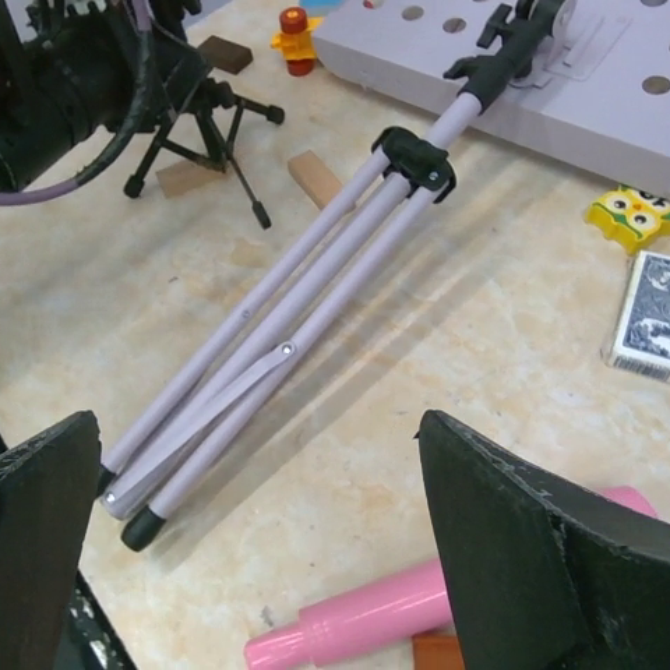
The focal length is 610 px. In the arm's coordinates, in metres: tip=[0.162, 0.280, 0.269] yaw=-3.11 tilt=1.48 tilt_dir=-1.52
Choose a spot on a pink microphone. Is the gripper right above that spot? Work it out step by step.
Pink microphone: pixel (395, 607)
Going straight down, the gripper lands at: (335, 608)
Error right in the image: about 0.033 m
Error up in the image: about -0.001 m
Image right, in the arm's axes = (cos(yaw), sin(yaw)) = (cos(-3.11), sin(-3.11)) = (-1.000, -0.032)
Image up, in the arm's axes = (-sin(yaw), cos(yaw)) = (0.032, -1.000)
Move = error right * image right + error up * image up = 0.033 * (-1.000, -0.032) + (-0.001) * (0.032, -1.000) = (-0.033, 0.000) m
New position = tip + move = (0.162, 0.280) + (-0.033, 0.000) = (0.129, 0.280) m
Length of the move = sqrt((-0.033)^2 + 0.000^2) = 0.033 m
Lined up (within 0.02 m)? 0.033 >= 0.02, so no
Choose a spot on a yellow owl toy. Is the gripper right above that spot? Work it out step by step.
Yellow owl toy: pixel (634, 217)
Going straight down, the gripper lands at: (335, 608)
Error right in the image: about 0.236 m
Error up in the image: about 0.260 m
Image right, in the arm's axes = (cos(yaw), sin(yaw)) = (cos(-3.11), sin(-3.11)) = (-1.000, -0.032)
Image up, in the arm's axes = (-sin(yaw), cos(yaw)) = (0.032, -1.000)
Move = error right * image right + error up * image up = 0.236 * (-1.000, -0.032) + 0.260 * (0.032, -1.000) = (-0.228, -0.268) m
New position = tip + move = (0.162, 0.280) + (-0.228, -0.268) = (-0.066, 0.012) m
Length of the move = sqrt((-0.228)^2 + (-0.268)^2) = 0.352 m
Lined up (within 0.02 m)? 0.352 >= 0.02, so no
